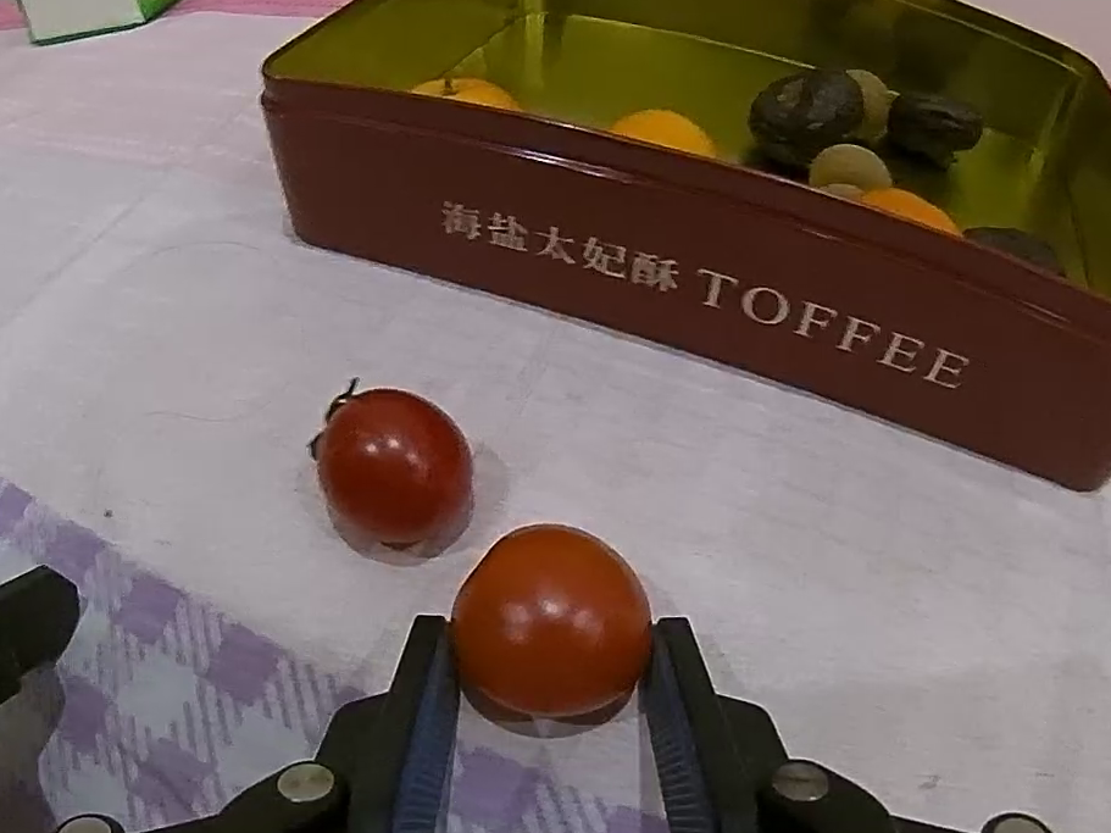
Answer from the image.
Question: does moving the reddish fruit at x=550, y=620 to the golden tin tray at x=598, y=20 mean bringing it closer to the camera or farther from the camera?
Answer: Farther.

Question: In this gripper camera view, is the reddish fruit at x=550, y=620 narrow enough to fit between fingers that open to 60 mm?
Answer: Yes.

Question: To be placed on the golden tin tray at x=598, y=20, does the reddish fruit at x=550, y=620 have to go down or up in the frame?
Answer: Up.

